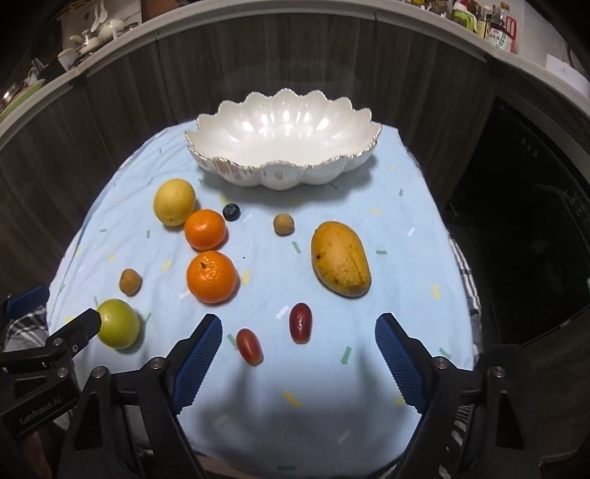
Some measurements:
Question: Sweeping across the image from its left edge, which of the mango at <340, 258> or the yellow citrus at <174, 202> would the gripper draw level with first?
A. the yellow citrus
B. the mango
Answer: A

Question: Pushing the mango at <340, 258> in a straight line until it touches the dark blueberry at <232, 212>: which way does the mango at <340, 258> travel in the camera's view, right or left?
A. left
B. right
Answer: A

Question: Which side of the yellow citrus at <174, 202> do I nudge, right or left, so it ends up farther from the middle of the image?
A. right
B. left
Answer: A

